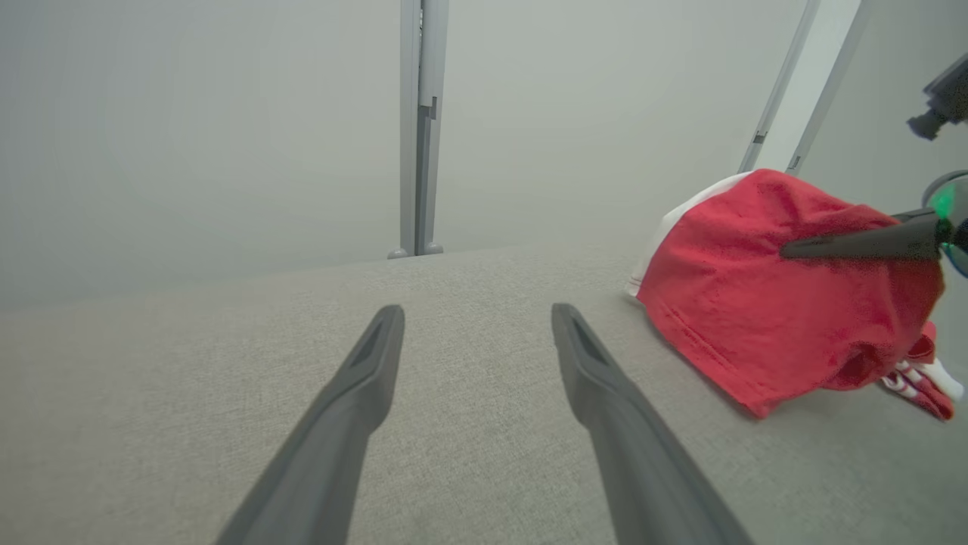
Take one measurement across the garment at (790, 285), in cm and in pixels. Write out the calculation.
Real size: about 14.7 cm
Edge pixels: (712, 380), (857, 205)
Size in the image = sqrt((857 - 712)^2 + (380 - 205)^2) = 227 px
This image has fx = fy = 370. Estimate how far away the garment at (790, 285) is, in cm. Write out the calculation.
Distance from the camera = focal length * real size / size in the image = 370 * 14.7 / 227 = 24.0 cm
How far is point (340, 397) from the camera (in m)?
0.070
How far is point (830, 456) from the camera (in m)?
0.220
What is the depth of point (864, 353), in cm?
22.3
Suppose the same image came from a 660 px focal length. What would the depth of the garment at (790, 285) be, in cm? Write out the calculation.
Distance from the camera = focal length * real size / size in the image = 660 * 14.7 / 227 = 42.7 cm
